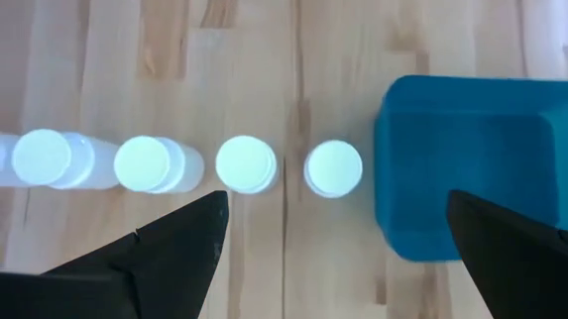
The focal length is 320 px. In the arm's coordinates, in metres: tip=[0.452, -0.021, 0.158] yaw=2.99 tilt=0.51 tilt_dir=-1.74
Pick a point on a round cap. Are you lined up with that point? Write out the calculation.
Round cap: pixel (333, 167)
Spot straight below the gripper: (326, 203)
Error right in the picture ≈ 0.001 m
Error up in the picture ≈ 0.023 m
Picture right, in the arm's axes = (cos(yaw), sin(yaw)) = (cos(2.99), sin(2.99)) = (-0.989, 0.151)
Picture up, in the arm's axes = (-sin(yaw), cos(yaw)) = (-0.151, -0.989)
Move = error right * picture right + error up * picture up = 0.001 * (-0.989, 0.151) + 0.023 * (-0.151, -0.989) = (-0.004, -0.023) m
Goal = tip + move = (0.452, -0.021) + (-0.004, -0.023) = (0.448, -0.044) m
Distance to move = sqrt((-0.004)^2 + (-0.023)^2) = 0.023 m
Lined up (within 0.02 m)? 0.023 >= 0.02, so no
